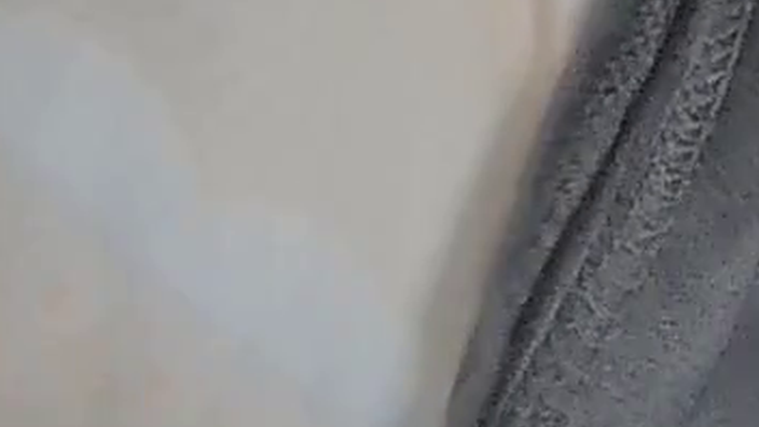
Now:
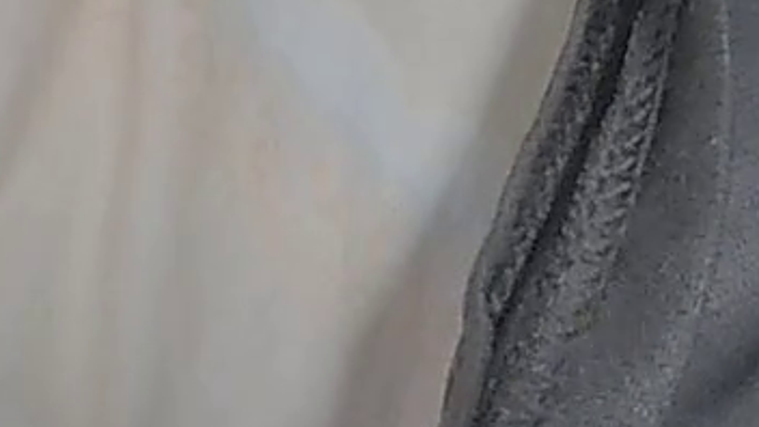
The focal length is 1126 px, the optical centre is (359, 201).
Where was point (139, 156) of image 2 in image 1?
out of view
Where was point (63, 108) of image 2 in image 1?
out of view
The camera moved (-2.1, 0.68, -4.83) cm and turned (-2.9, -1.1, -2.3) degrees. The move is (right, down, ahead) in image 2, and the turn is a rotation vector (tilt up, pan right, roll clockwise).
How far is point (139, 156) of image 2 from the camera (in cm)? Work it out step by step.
In image 1: out of view, so can't triangulate
Estimated depth ≈ 14.2 cm
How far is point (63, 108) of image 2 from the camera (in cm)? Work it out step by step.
In image 1: out of view, so can't triangulate
Estimated depth ≈ 14.0 cm
